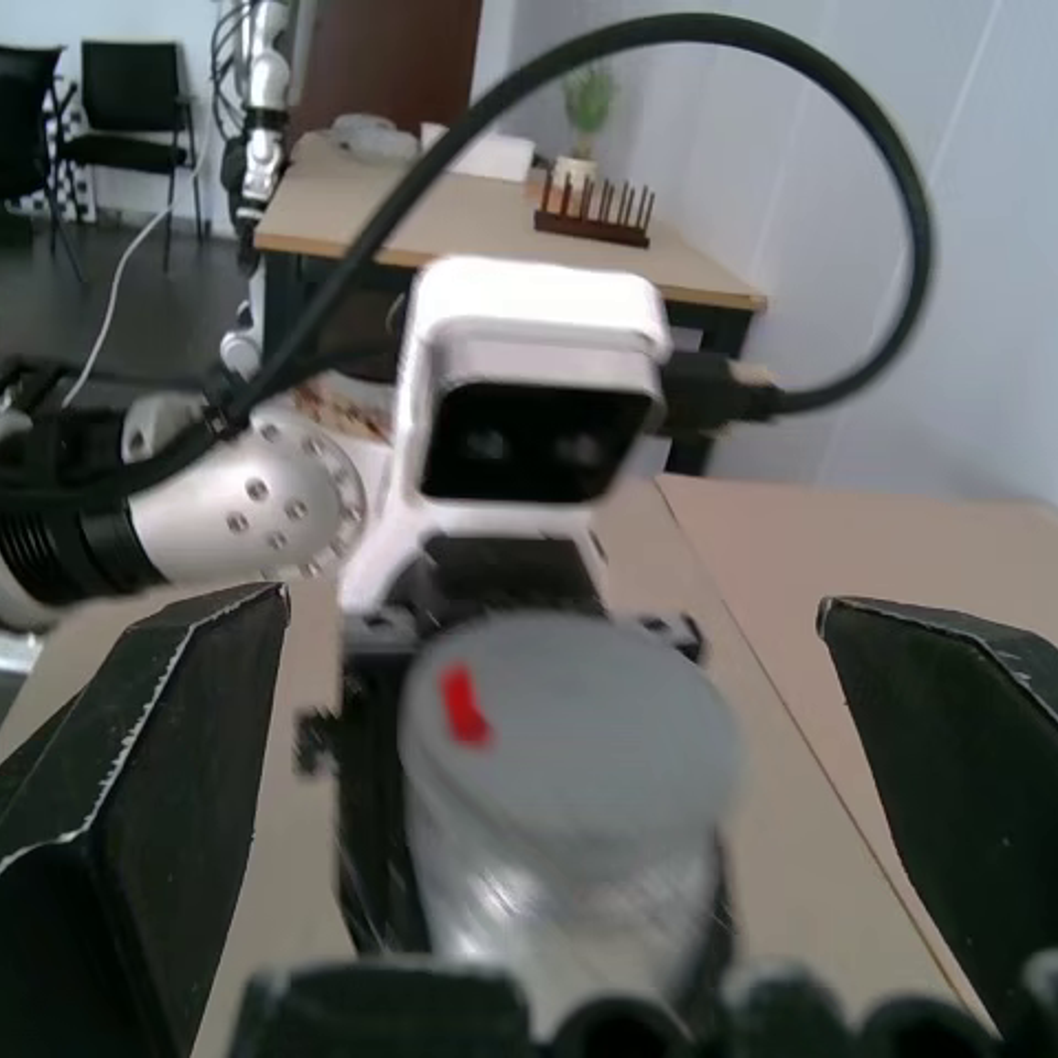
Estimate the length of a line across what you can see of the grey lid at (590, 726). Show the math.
Real size: about 4.6 cm
Edges: (402, 726), (735, 726)
Size in pixels = 735 - 402 = 333 px
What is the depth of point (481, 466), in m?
0.168
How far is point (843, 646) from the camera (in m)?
0.099
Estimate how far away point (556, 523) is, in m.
0.187
